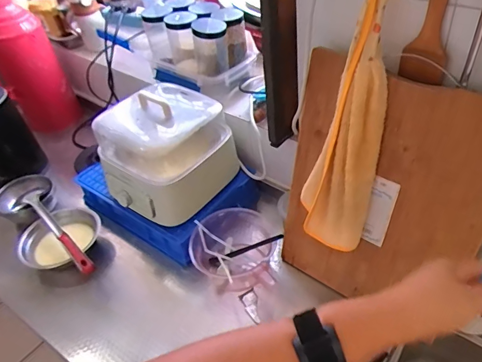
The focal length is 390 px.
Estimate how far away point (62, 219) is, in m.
0.82
